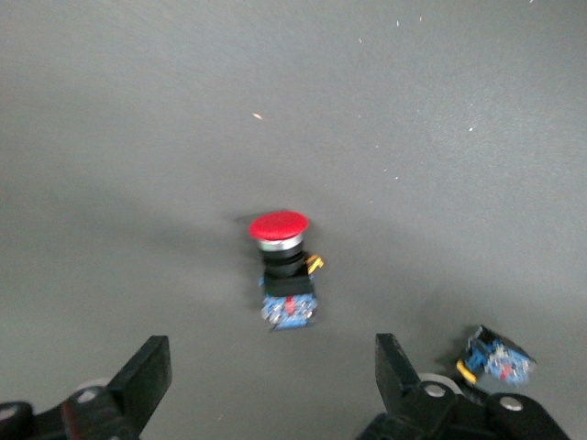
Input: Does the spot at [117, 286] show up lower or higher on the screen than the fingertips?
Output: Higher
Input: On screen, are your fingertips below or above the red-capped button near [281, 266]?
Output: Below
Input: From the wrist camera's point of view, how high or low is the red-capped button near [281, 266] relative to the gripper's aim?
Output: Up: 2.9 centimetres
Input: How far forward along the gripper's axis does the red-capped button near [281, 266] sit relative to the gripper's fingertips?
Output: 6.8 centimetres
